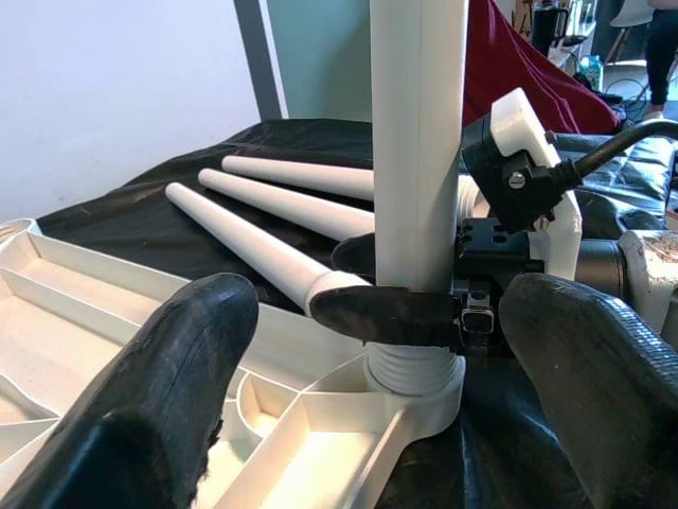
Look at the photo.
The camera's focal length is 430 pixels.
The surface at (435, 191) and the surface at (229, 362) sit about 12.0 centimetres from each other.
In this image, the depth of the surface at (159, 97) is roughly 73.3 centimetres.
Comparing the surface at (105, 148) with the surface at (408, 38), the nearer to the camera is the surface at (408, 38).
